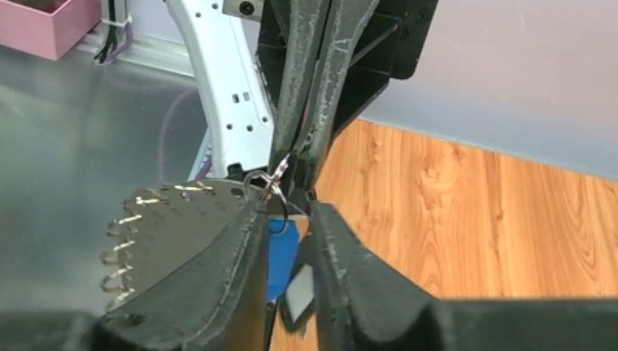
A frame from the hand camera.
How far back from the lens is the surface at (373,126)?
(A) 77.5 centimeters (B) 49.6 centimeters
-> A
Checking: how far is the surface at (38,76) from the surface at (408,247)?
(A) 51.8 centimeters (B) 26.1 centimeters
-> A
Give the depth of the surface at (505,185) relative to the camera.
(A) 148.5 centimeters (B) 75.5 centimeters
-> B
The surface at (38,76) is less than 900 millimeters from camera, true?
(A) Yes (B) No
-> A
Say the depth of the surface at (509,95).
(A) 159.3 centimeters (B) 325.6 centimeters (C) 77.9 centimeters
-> C
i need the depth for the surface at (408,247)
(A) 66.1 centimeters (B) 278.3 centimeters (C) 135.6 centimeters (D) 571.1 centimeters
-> A
